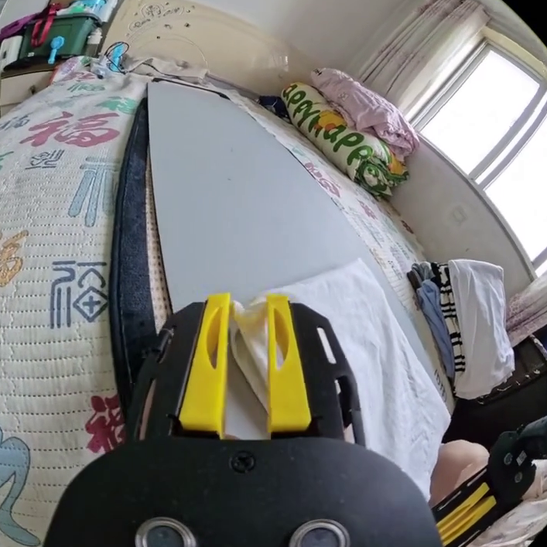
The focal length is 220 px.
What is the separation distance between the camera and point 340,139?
1435 mm

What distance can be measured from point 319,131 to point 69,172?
69.81 inches

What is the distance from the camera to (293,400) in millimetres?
66

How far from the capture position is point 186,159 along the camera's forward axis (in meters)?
0.438

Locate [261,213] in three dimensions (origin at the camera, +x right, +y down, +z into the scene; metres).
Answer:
(-0.023, -0.127, 0.450)

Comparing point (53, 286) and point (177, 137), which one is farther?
point (177, 137)

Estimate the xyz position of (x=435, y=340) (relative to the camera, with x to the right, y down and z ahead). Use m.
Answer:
(0.638, 0.243, 0.698)

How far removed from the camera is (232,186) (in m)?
0.461

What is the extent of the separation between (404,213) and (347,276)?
1837mm

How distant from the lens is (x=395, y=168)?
5.285 ft

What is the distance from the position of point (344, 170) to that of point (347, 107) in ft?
1.796

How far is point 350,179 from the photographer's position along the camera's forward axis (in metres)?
1.553

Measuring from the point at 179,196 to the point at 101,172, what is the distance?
0.171 meters

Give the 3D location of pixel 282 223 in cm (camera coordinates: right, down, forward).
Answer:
(1.9, -10.7, 46.5)

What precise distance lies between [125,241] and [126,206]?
78 millimetres

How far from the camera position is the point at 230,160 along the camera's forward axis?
0.545 m

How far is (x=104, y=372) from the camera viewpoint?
0.535 feet

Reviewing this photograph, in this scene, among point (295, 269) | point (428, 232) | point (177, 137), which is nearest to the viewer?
point (295, 269)

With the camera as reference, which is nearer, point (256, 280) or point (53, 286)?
point (53, 286)

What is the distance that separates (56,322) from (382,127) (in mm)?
1941

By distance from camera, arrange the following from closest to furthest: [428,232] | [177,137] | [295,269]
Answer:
[295,269]
[177,137]
[428,232]

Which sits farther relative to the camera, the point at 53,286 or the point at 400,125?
the point at 400,125

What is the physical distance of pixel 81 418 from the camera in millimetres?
124
